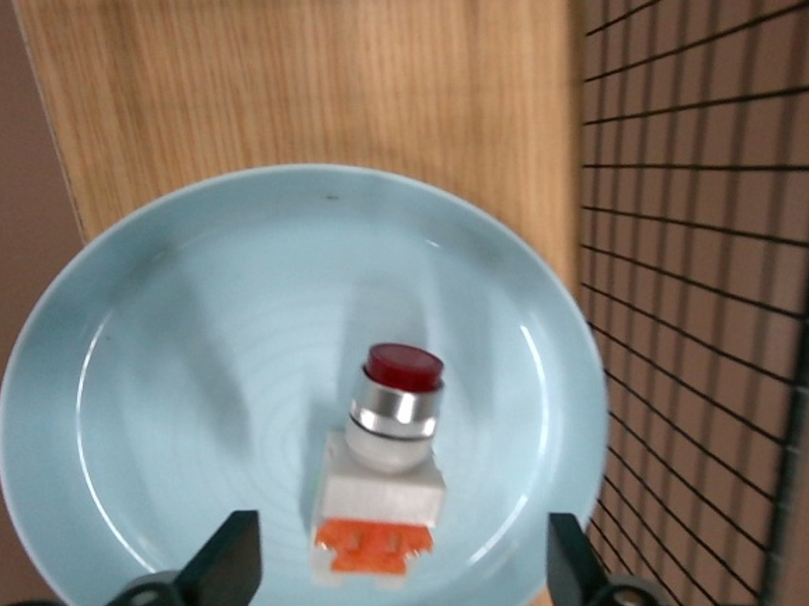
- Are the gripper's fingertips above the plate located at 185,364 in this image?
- no
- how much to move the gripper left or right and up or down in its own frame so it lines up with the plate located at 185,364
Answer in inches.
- 2.7 in to the left, 2.2 in up
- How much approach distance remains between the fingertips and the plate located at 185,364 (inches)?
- 0.4 in
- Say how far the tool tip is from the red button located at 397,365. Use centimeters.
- 5.6 cm
